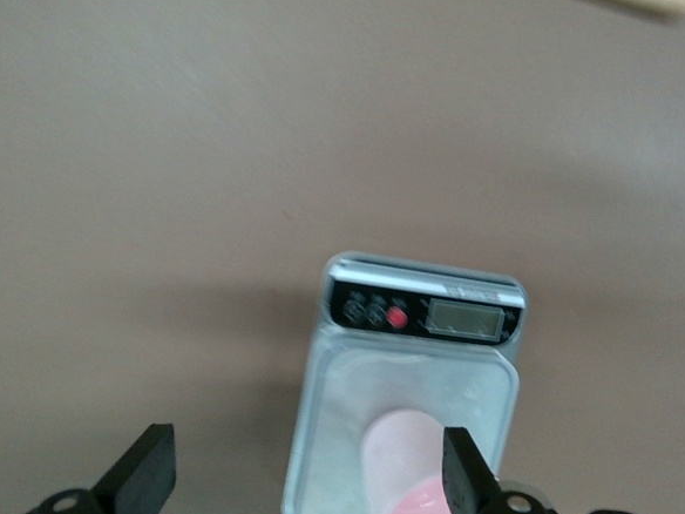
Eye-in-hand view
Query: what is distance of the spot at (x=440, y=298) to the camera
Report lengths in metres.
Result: 0.308 m
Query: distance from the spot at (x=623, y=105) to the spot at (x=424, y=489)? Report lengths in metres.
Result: 0.297 m
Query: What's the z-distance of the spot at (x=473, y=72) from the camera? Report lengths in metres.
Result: 0.306 m
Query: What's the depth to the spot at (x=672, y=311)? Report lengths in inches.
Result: 14.4 in
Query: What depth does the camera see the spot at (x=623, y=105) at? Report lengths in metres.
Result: 0.329 m
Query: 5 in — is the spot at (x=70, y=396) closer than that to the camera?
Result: Nope
